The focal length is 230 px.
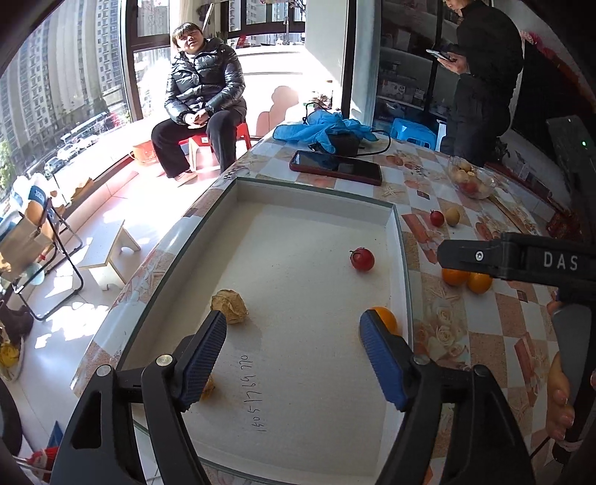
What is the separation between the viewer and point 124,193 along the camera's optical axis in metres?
1.332

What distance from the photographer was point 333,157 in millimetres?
399

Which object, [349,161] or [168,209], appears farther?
[168,209]

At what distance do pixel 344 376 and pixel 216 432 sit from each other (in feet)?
0.354

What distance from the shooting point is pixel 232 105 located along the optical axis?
1.088 metres

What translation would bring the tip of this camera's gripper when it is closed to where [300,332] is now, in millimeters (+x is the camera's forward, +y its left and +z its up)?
(54, -7, -31)

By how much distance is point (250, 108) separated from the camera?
5.002 feet

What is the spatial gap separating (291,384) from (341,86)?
5.190 feet

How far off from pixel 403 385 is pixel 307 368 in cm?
11.5

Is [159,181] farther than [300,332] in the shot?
Yes

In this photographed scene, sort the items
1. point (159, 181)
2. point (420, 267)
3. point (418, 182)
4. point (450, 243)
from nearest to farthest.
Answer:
point (450, 243)
point (420, 267)
point (418, 182)
point (159, 181)

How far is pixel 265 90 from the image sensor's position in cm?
137.5

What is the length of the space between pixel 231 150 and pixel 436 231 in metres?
1.138

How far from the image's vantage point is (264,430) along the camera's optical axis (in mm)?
128

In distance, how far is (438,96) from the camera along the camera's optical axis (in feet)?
4.036

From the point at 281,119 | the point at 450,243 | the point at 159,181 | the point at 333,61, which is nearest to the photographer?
the point at 450,243

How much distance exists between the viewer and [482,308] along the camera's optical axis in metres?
0.198

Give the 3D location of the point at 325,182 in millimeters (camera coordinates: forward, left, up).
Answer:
(352, -53, 114)

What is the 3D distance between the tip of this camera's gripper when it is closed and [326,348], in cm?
6.8

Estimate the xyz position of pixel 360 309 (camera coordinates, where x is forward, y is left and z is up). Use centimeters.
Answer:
(20.1, -6.3, -5.1)

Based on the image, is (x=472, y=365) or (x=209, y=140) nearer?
(x=472, y=365)

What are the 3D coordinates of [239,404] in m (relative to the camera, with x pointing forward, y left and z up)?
(0.140, 0.039, -0.111)

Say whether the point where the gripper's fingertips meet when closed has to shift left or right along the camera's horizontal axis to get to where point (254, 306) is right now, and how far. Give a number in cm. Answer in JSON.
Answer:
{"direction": "left", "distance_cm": 3.3}

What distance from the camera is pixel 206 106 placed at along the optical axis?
1016 mm

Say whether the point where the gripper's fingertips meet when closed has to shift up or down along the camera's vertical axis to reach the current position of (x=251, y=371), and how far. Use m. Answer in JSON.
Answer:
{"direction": "down", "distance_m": 0.056}

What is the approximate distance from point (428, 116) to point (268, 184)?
1876 mm

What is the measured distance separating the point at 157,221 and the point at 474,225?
135.0 centimetres
